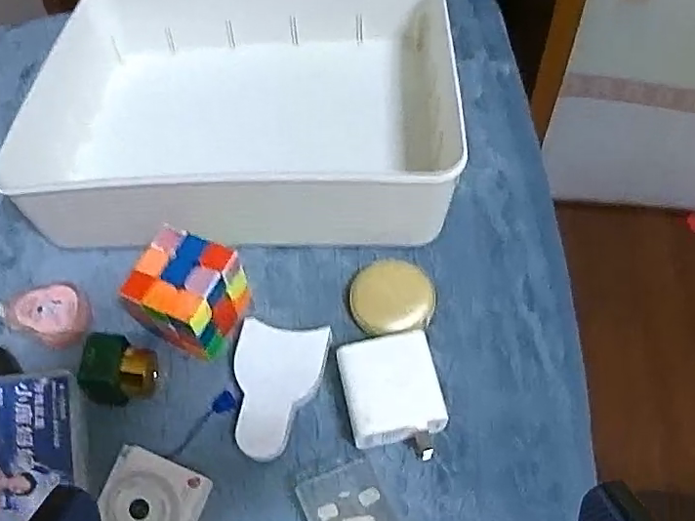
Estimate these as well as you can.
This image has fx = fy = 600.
(1) From which side of the photo should a sideways-moving cover start so that the white charger stays visible longer than the colourful cube near (188, 292), right or left?
Solution: left
(2) Cropping away the half of the image without the colourful cube near (188, 292), which half would be kept, left or right?
Solution: left
